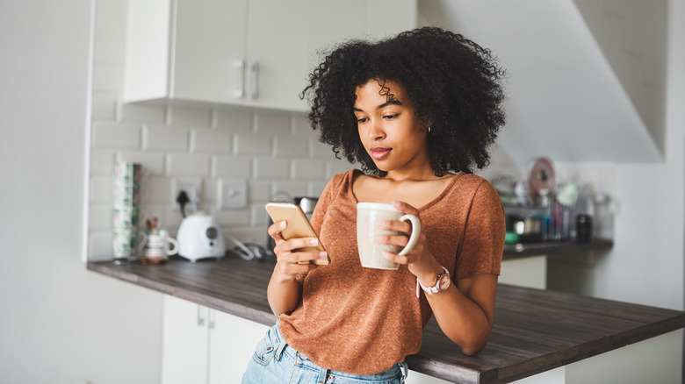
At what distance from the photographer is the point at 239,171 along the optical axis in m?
2.74

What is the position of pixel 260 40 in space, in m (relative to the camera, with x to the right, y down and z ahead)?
(-0.30, -0.56, 2.39)

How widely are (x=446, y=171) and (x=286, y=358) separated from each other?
48cm

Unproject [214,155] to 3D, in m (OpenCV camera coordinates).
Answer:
(-0.52, -0.15, 2.65)

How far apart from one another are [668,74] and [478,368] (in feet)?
8.68

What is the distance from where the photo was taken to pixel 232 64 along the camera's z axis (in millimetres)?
2320

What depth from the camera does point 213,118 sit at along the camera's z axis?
264 centimetres

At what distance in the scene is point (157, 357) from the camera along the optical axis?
243cm

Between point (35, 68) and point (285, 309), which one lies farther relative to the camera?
point (35, 68)

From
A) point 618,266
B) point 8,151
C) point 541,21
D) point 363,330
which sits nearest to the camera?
point 363,330

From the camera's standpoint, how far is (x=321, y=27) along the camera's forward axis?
254 cm

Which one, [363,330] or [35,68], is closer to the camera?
[363,330]

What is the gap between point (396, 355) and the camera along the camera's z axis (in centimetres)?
113

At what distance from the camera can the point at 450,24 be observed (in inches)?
124

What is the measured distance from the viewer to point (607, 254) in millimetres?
3514

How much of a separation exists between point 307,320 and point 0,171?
1.44m

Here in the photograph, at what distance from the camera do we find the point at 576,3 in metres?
2.75

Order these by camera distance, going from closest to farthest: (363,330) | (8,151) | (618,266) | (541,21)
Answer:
(363,330)
(8,151)
(541,21)
(618,266)

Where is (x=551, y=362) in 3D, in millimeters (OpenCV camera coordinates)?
(398, 326, 1243)

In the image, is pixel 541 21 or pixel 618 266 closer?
pixel 541 21

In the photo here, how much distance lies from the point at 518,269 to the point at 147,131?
1729 millimetres

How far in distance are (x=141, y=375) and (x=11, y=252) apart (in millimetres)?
640

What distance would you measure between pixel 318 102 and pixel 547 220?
2.37m
